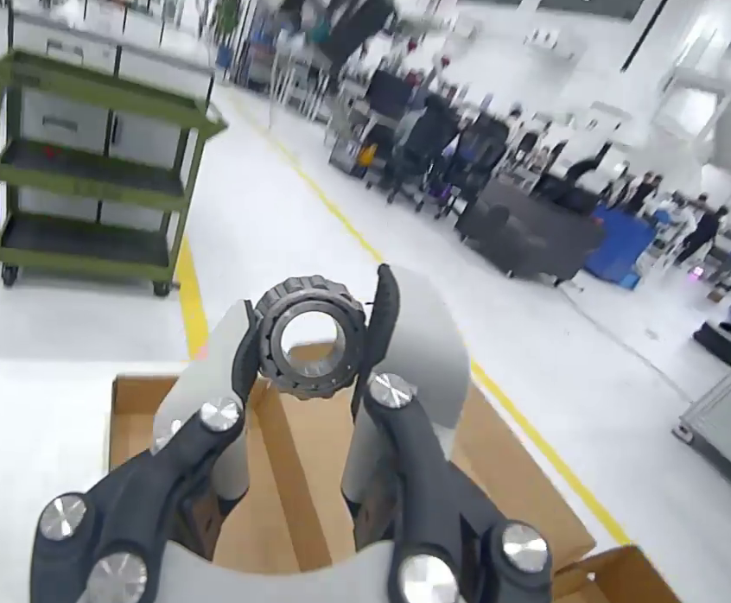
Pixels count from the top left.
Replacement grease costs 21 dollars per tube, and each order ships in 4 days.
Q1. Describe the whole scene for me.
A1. A two-fingered gripper holds a round metal bearing above an open cardboard box. Behind it is a bright workshop or lab with a white floor marked by yellow lines. A green cart stands on the left, and chairs, equipment and a few people are in the background.

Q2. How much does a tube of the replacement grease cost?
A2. A tube of the replacement grease costs 21 dollars.

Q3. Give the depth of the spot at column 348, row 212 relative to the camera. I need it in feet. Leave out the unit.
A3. 11.7

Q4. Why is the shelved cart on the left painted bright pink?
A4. It's green, not pink.

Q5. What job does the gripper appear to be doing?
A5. Picking up or placing a metal bearing.

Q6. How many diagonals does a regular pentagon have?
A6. A regular pentagon has five diagonals.

